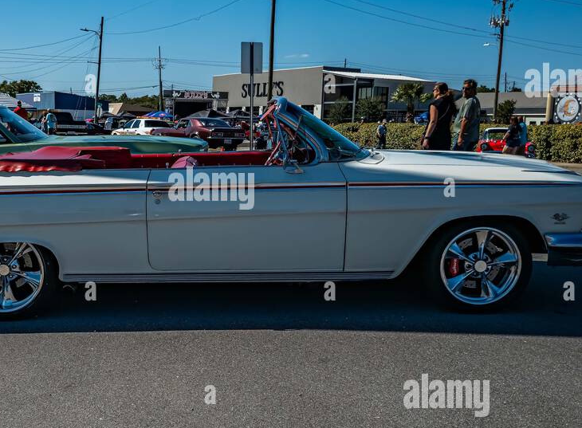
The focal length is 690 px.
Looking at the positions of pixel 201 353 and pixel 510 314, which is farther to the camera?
pixel 510 314

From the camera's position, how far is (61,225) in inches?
178

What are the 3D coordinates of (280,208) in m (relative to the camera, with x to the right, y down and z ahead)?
(-0.08, -0.04, 4.62)

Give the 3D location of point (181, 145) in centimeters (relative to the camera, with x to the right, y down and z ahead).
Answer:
(-132, -83, 818)

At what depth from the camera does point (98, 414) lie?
328cm

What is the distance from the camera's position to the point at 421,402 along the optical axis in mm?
3569

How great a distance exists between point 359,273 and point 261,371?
48.7 inches

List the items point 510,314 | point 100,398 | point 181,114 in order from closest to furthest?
point 100,398, point 510,314, point 181,114

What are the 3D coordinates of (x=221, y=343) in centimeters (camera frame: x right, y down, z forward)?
(-44, 82, 430)

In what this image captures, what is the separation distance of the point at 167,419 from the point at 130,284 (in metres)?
2.38

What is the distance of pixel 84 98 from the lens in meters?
52.9

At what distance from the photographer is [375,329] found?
15.2 ft

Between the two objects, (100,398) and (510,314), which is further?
(510,314)

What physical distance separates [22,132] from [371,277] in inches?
193

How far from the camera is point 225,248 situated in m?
4.62

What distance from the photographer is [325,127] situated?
511 cm

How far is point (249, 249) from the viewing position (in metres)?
4.64

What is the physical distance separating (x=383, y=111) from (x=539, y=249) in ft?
200

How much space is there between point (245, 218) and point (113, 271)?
0.98m

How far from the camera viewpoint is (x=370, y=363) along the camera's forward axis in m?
4.03

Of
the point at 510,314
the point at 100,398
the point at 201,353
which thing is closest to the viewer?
the point at 100,398

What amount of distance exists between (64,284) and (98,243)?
1.90 feet
